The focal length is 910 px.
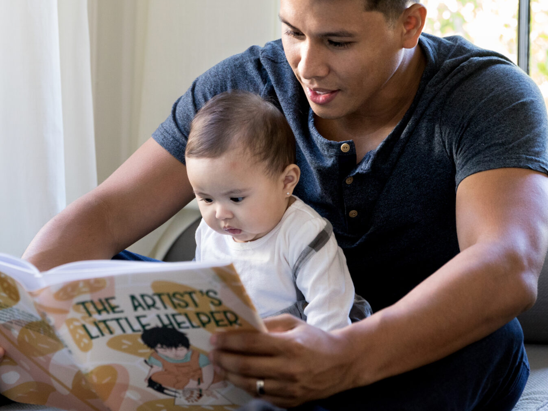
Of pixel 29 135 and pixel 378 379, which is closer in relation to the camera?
pixel 378 379

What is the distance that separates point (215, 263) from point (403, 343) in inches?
12.7

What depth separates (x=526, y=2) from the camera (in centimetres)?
217

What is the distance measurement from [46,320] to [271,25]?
4.20ft

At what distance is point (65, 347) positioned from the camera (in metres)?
1.03

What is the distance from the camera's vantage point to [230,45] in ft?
7.01

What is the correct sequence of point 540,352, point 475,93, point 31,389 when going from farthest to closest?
point 540,352 → point 475,93 → point 31,389

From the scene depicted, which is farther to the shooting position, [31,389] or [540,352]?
[540,352]

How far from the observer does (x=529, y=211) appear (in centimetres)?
127

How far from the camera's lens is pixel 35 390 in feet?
3.98

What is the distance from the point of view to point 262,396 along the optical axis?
103 centimetres

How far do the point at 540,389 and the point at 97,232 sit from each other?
2.51ft

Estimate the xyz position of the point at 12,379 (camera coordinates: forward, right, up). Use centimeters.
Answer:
(122, -35, -23)

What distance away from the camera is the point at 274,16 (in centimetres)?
214

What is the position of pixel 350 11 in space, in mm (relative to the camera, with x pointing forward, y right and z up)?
(1374, 116, 294)

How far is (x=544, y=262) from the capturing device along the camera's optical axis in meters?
1.77

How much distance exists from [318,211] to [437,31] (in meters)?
0.87

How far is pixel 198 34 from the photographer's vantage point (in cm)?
215

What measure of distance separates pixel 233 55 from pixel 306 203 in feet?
1.56

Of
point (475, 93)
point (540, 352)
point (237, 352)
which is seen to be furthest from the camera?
point (540, 352)

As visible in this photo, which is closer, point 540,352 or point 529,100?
point 529,100

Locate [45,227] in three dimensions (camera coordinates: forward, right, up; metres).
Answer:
(1.51, -0.38, -0.04)

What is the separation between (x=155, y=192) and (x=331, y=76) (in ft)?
1.36
